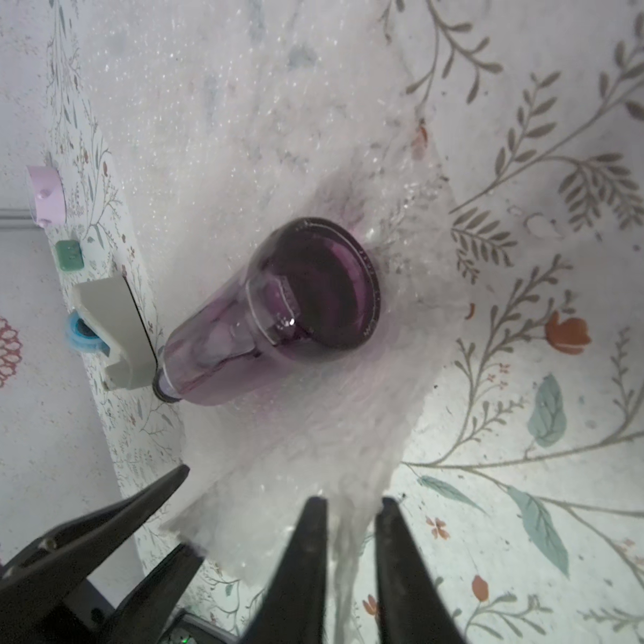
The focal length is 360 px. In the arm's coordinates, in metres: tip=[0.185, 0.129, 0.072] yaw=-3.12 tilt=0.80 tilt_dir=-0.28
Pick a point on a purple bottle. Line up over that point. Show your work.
Purple bottle: at (282, 300)
Where the gripper would land: (471, 424)
Offset right in the picture ≈ -0.051 m
Offset up in the picture ≈ 0.045 m
Picture right, in the arm's axes = (cos(yaw), sin(yaw)) = (cos(-3.12), sin(-3.12)) = (-1.000, -0.022)
Picture up, in the arm's axes = (-sin(yaw), cos(yaw)) = (0.022, -1.000)
Move = offset right × picture right + offset up × picture up = -0.051 × (-1.000, -0.022) + 0.045 × (0.022, -1.000) = (0.052, -0.044) m
Goal = tip + move = (0.185, 0.129) + (0.052, -0.044) = (0.237, 0.085) m
Length of the move = √(0.052² + (-0.044)²) = 0.068 m
Lined up to begin with (within 0.02 m)? 0.068 ≥ 0.02, so no
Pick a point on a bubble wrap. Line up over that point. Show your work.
Bubble wrap: at (257, 110)
Where the gripper would land: (471, 424)
Offset right in the picture ≈ -0.132 m
Offset up in the picture ≈ 0.124 m
Picture right, in the arm's axes = (cos(yaw), sin(yaw)) = (cos(-3.12), sin(-3.12)) = (-1.000, -0.022)
Picture up, in the arm's axes = (-sin(yaw), cos(yaw)) = (0.022, -1.000)
Move = offset right × picture right + offset up × picture up = -0.132 × (-1.000, -0.022) + 0.124 × (0.022, -1.000) = (0.135, -0.121) m
Goal = tip + move = (0.185, 0.129) + (0.135, -0.121) = (0.320, 0.008) m
Length of the move = √(0.135² + (-0.121)²) = 0.181 m
Lined up to begin with (within 0.02 m)? 0.181 ≥ 0.02, so no
